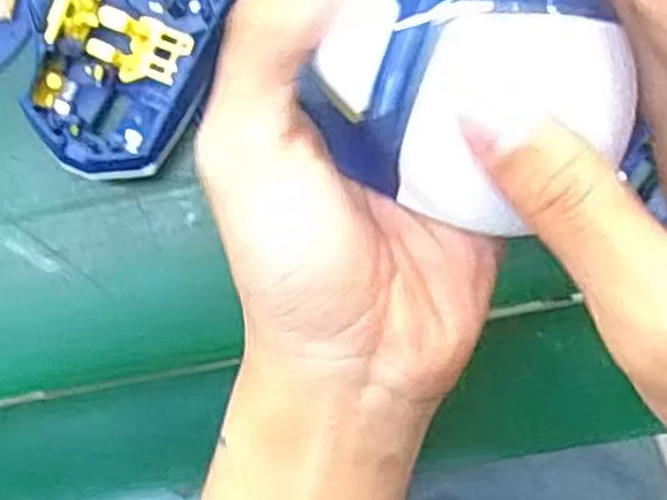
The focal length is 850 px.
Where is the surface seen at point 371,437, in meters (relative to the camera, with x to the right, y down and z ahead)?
(0.009, 0.050, 0.236)

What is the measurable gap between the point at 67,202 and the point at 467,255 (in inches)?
6.40

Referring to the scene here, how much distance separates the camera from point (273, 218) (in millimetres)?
212

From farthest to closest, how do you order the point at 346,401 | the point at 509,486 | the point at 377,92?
the point at 509,486, the point at 346,401, the point at 377,92

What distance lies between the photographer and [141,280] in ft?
1.058

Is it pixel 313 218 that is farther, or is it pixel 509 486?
pixel 509 486

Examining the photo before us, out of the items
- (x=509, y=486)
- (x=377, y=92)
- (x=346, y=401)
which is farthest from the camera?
(x=509, y=486)

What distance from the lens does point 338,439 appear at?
23.3 centimetres

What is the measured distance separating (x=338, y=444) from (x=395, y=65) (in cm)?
10.1

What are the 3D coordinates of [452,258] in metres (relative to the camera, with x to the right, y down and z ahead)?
(0.030, 0.002, 0.235)

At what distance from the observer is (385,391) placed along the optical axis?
0.759 ft

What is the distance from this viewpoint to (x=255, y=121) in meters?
0.205

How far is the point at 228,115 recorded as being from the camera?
0.204m

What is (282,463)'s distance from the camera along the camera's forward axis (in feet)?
0.766

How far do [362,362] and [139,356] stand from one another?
0.126 meters

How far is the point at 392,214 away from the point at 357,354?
4.0 cm

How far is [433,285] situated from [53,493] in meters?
0.173

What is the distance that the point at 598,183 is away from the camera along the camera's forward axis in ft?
0.607

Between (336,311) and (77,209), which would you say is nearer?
(336,311)

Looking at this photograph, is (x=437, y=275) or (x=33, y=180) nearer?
(x=437, y=275)

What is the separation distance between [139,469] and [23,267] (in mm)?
90

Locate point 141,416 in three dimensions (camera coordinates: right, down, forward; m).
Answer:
(-0.073, 0.063, 0.316)

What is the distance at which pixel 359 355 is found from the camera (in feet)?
0.739
